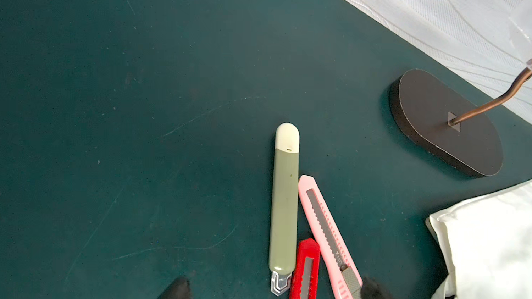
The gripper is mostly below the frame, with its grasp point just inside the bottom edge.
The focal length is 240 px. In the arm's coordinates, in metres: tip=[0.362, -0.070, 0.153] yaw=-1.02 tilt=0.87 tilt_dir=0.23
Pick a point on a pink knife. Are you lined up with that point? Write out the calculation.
Pink knife: at (330, 247)
Spot straight below the gripper: (223, 271)
Error right in the picture ≈ 0.108 m
Error up in the picture ≈ 0.018 m
Picture right, in the arm's axes = (cos(yaw), sin(yaw)) = (cos(-1.02), sin(-1.02)) = (0.523, -0.852)
Picture up, in the arm's axes = (-sin(yaw), cos(yaw)) = (0.852, 0.523)
Move = error right × picture right + error up × picture up = 0.108 × (0.523, -0.852) + 0.018 × (0.852, 0.523) = (0.072, -0.083) m
New position = tip + move = (0.362, -0.070) + (0.072, -0.083) = (0.434, -0.153) m
Distance to move = √(0.072² + (-0.083)²) = 0.110 m
Lined up (within 0.02 m)? 0.110 ≥ 0.02, so no
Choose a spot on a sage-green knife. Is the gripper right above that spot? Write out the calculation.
Sage-green knife: at (283, 206)
Spot straight below the gripper: (223, 271)
Error right in the picture ≈ 0.055 m
Error up in the picture ≈ 0.055 m
Picture right, in the arm's axes = (cos(yaw), sin(yaw)) = (cos(-1.02), sin(-1.02)) = (0.523, -0.852)
Picture up, in the arm's axes = (-sin(yaw), cos(yaw)) = (0.852, 0.523)
Move = error right × picture right + error up × picture up = 0.055 × (0.523, -0.852) + 0.055 × (0.852, 0.523) = (0.076, -0.018) m
New position = tip + move = (0.362, -0.070) + (0.076, -0.018) = (0.438, -0.088) m
Distance to move = √(0.076² + (-0.018)²) = 0.078 m
Lined up (within 0.02 m)? 0.078 ≥ 0.02, so no
